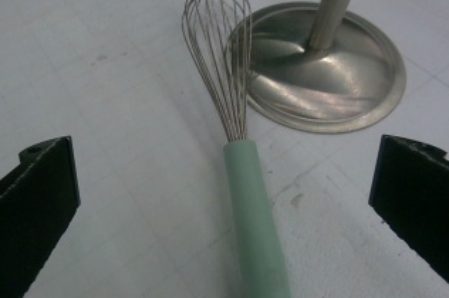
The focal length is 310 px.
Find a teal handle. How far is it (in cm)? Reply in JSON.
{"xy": [264, 276], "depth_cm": 16.0}
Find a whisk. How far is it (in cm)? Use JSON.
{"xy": [216, 17], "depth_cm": 29.5}
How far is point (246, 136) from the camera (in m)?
0.226
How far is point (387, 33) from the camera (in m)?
0.275
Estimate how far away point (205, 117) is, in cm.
23.7
